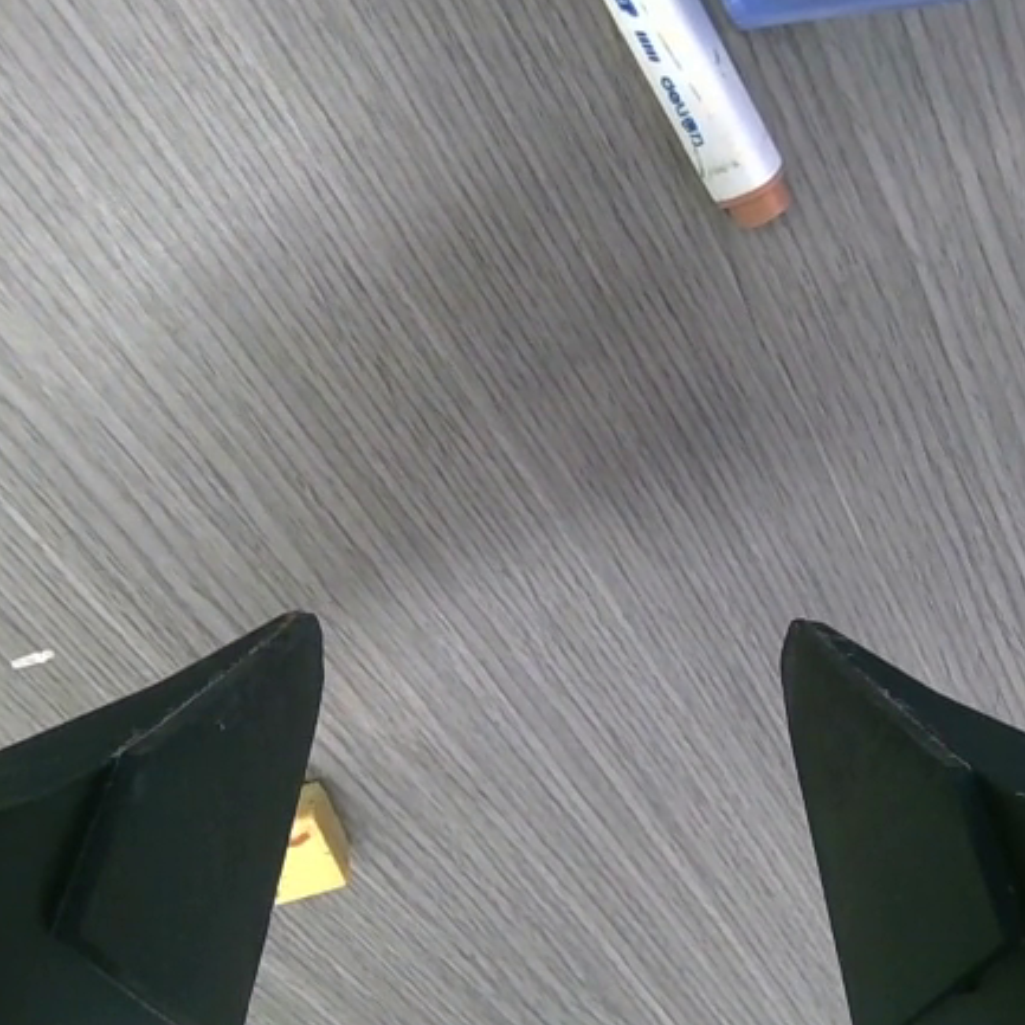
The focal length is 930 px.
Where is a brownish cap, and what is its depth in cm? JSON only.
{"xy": [758, 207], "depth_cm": 15.7}
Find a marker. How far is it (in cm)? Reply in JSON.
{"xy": [652, 3], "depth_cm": 14.3}
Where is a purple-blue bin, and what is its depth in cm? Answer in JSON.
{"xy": [753, 3], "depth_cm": 14.0}
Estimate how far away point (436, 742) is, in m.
0.206
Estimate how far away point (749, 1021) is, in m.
0.259
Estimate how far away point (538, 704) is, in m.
0.205
